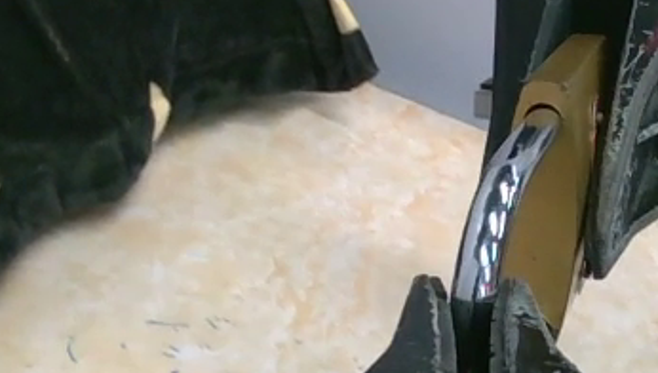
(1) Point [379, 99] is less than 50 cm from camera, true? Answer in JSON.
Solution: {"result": false}
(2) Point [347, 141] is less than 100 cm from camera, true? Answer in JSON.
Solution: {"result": true}
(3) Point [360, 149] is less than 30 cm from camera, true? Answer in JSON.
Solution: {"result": false}
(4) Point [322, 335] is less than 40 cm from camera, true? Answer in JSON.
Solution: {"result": false}
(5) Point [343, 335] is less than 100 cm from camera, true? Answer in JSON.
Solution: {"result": true}
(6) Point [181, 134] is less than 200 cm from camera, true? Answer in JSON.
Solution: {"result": true}
